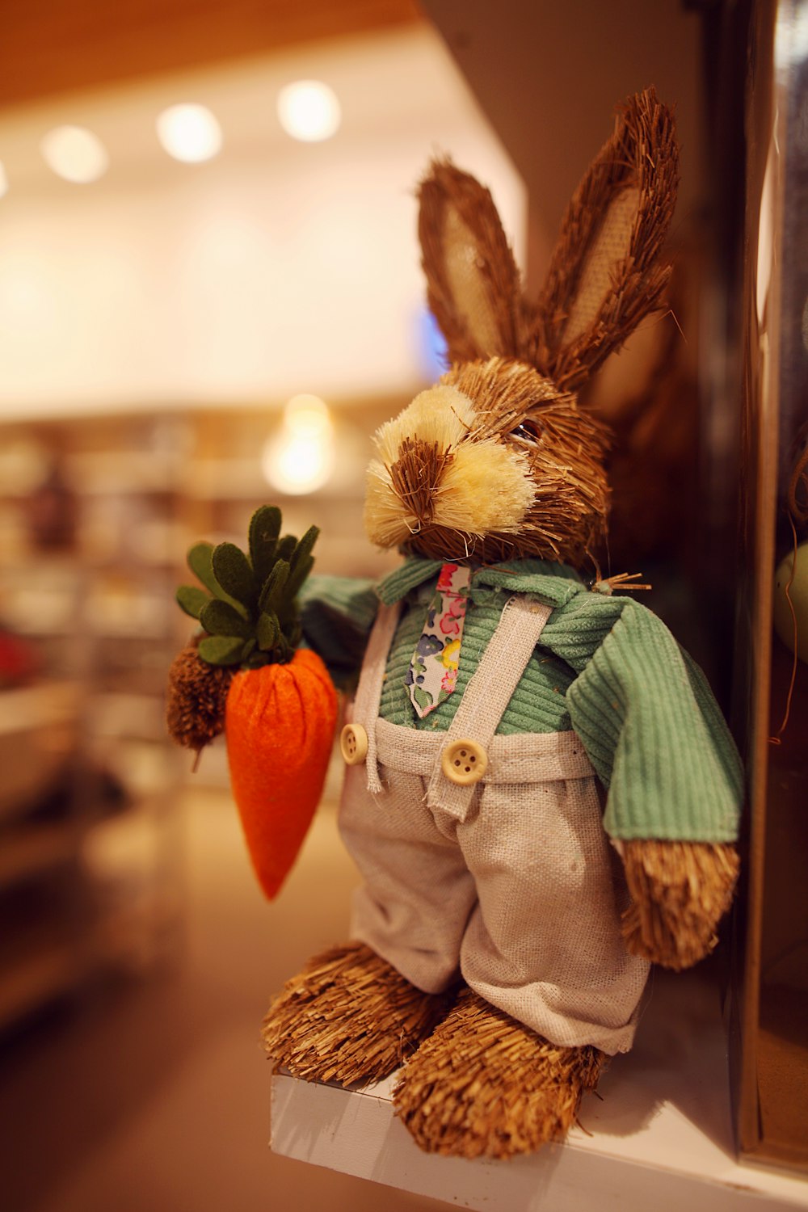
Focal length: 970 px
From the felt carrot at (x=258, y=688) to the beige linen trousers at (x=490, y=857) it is 9 cm.
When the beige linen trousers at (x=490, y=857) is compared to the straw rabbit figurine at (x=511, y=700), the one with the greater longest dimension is the straw rabbit figurine.
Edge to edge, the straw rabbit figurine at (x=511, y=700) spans 12 cm.
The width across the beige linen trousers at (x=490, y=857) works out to 8 cm.
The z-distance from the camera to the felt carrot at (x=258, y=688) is 32 cm.
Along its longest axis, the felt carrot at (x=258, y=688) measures 13 cm.
